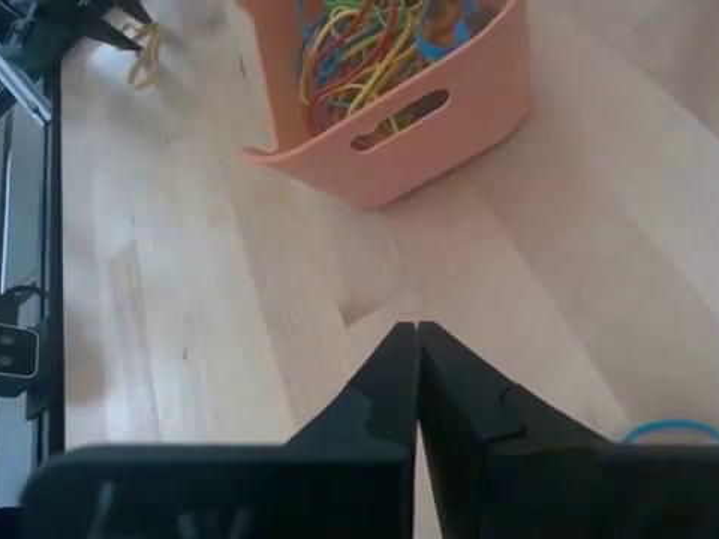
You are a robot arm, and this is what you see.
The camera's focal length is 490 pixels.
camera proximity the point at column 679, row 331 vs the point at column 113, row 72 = the point at column 679, row 331
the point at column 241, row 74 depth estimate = 395 mm
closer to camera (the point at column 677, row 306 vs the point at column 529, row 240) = the point at column 677, row 306
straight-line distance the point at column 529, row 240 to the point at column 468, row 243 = 29 mm
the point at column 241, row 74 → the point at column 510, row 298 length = 296 mm
